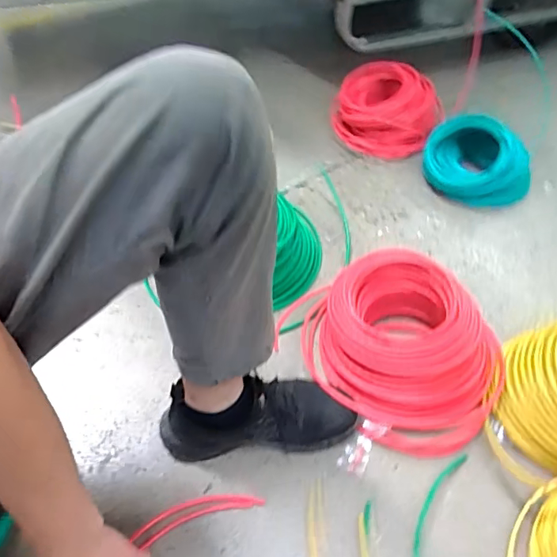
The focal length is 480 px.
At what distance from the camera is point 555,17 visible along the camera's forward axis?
4.593 ft

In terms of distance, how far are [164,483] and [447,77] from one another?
1.208 meters

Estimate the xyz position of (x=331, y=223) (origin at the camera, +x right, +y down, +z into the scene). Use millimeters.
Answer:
(111, -114, 1023)

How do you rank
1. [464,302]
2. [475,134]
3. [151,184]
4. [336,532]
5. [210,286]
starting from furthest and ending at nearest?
[475,134] → [464,302] → [336,532] → [210,286] → [151,184]

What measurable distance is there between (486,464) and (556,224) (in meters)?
0.556

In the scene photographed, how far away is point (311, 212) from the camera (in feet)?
3.399

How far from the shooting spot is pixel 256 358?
1.738 ft

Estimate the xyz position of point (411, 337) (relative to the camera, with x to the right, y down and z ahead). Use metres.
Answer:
(0.186, 0.083, 0.676)

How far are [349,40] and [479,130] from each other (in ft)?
1.295

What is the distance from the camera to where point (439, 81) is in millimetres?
1324

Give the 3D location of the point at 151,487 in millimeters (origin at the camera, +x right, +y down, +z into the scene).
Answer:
(-174, 287, 645)

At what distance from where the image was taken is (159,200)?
1.086 feet

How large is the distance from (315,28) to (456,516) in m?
1.216

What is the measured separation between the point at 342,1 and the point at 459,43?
1.153 ft

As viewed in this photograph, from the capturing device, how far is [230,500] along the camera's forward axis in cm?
63.2

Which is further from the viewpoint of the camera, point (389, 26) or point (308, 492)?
point (389, 26)

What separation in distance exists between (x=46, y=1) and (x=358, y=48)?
2.316ft

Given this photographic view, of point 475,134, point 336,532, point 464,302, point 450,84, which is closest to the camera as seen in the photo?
point 336,532

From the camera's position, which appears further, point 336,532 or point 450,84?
point 450,84

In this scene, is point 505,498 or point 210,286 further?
point 505,498

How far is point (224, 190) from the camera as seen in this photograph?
34.6cm

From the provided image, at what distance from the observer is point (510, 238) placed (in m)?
0.950

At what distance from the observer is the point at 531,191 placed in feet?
3.384
